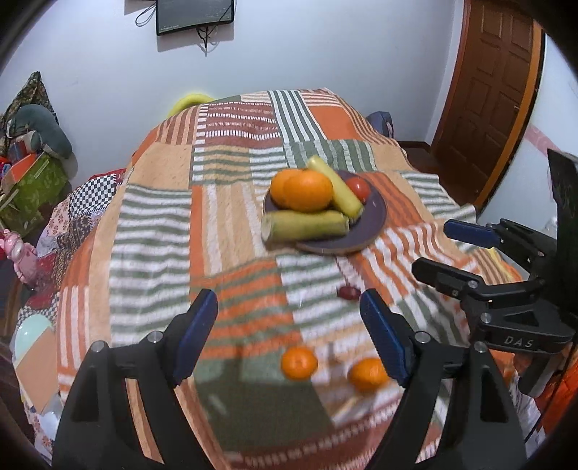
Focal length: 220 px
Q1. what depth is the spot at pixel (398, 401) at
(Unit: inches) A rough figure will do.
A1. 6 in

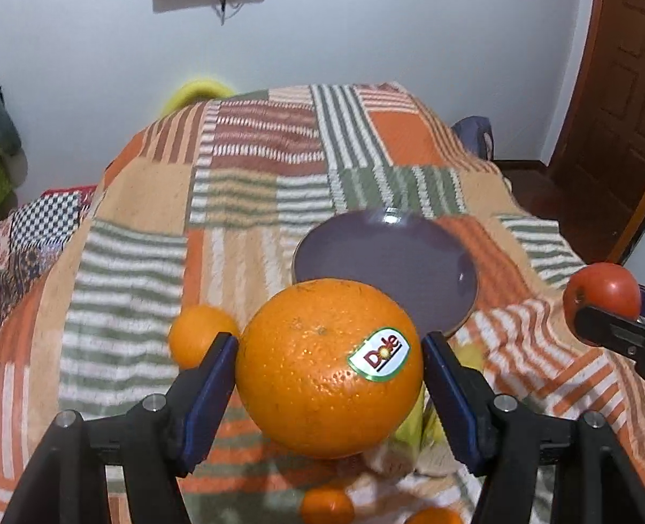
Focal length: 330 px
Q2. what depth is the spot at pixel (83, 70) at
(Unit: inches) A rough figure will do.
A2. 33 in

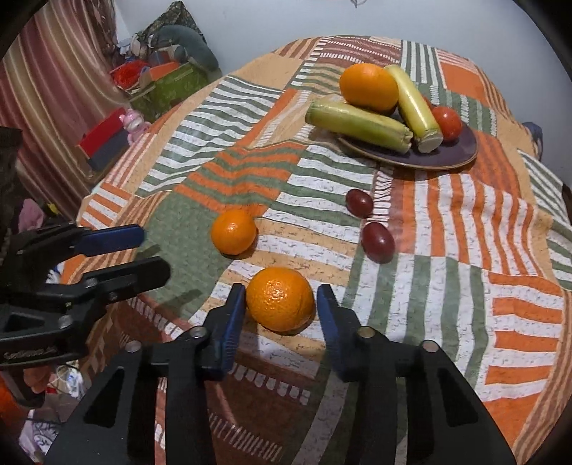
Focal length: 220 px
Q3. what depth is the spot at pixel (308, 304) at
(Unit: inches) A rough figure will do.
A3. 4 in

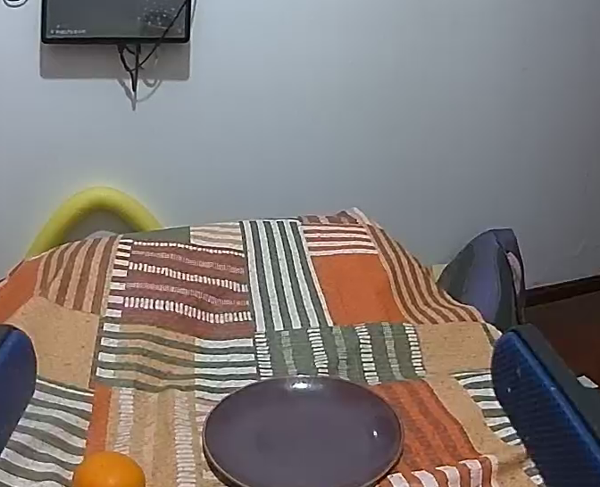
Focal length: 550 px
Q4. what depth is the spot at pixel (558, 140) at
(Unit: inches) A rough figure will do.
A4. 76 in

